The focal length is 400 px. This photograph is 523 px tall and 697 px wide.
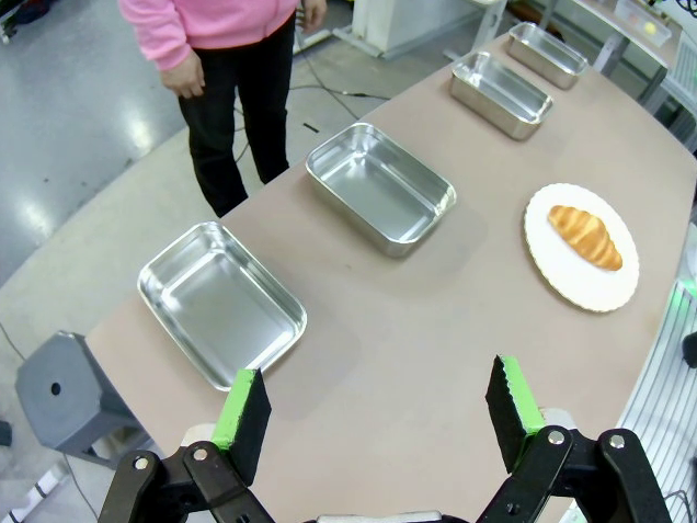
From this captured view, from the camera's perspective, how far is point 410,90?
66.8 cm

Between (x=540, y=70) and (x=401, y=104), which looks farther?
(x=540, y=70)

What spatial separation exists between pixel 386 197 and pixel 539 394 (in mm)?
335

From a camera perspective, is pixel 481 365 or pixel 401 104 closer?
pixel 481 365

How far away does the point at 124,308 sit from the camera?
44.2 centimetres

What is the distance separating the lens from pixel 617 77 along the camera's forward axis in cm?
242.1

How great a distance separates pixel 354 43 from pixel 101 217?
65.51 inches

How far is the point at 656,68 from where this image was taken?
2.317 metres

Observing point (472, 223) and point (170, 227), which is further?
point (170, 227)

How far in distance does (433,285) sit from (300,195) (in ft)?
0.712

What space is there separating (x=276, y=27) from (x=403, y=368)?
2.675ft

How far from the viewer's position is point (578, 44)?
8.503 feet

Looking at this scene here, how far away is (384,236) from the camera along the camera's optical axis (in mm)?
469

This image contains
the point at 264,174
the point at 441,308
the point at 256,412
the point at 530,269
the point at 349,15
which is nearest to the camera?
the point at 256,412

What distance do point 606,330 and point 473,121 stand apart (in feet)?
1.356

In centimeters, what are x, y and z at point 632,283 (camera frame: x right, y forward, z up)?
(44.7, 51.3, -3.3)

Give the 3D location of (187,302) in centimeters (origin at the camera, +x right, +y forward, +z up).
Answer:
(-19.6, 45.7, -4.9)

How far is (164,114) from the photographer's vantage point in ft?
5.870

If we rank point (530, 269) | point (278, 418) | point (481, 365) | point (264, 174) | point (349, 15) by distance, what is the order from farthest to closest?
point (349, 15)
point (264, 174)
point (530, 269)
point (481, 365)
point (278, 418)

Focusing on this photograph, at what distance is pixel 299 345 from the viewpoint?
1.483 feet

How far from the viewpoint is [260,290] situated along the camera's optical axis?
469mm

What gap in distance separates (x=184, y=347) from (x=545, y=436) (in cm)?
38.4

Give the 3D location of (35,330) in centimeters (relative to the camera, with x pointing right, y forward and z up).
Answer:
(-132.0, 129.0, -28.5)
